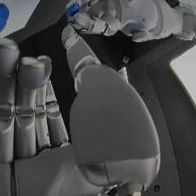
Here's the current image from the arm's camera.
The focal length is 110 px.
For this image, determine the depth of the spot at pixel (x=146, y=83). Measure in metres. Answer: 2.88 metres.
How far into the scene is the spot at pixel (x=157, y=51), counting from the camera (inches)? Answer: 121 inches.
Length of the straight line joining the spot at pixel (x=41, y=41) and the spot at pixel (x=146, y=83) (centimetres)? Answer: 269 centimetres.
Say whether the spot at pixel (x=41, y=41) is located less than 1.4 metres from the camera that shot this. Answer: Yes.
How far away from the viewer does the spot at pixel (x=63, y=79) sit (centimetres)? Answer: 115 centimetres.
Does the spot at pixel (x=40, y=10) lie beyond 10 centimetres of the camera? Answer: Yes.
